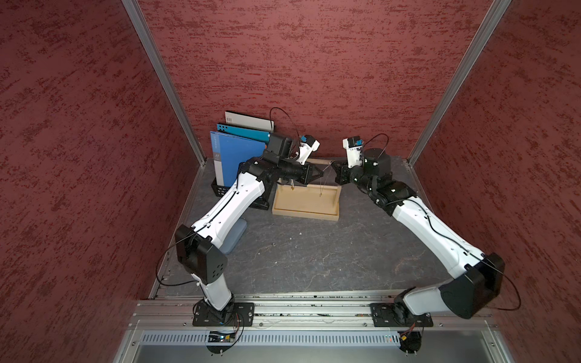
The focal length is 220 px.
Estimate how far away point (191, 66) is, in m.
0.876
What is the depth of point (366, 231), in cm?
96.2
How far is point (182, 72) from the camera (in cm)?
89.7
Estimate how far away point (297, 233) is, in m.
0.955
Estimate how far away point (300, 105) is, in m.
1.002
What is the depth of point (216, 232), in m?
0.455
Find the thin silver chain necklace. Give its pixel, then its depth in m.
(321, 187), 0.934 m
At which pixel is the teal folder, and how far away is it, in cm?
(263, 136), 93.4 cm
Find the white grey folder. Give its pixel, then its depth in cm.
(240, 120), 100.8 cm
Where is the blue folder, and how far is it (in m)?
(227, 149), 0.901 m
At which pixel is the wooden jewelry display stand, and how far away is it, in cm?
(321, 202), 104.5 cm
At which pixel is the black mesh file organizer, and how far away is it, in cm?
(261, 203), 102.5 cm
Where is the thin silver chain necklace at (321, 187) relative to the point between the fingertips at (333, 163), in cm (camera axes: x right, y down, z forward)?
-2.2, 9.0, 16.9
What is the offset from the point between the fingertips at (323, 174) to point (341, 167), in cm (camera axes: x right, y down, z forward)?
4.5, -1.7, -8.2
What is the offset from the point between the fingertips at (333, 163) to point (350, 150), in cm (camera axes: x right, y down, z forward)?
3.8, -3.2, -9.8
